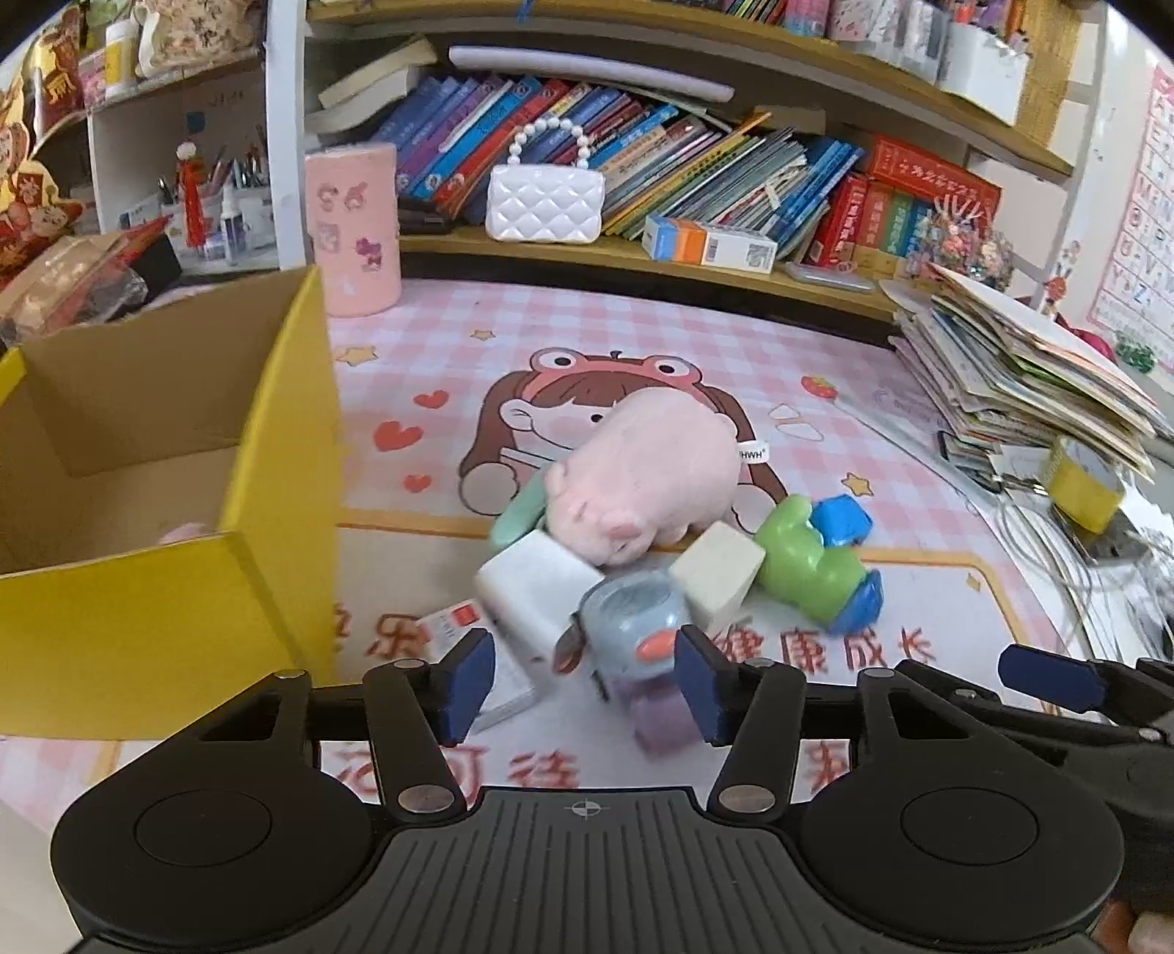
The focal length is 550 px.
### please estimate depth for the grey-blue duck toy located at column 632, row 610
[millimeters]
~203 millimeters.

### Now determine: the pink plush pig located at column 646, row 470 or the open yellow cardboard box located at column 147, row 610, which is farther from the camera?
The pink plush pig.

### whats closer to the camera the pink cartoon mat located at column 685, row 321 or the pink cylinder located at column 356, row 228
The pink cylinder.

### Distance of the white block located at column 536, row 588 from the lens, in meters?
~0.246 meters.

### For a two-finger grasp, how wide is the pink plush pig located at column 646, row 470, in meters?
~0.072 meters.

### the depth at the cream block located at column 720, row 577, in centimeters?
~24.5 centimeters.

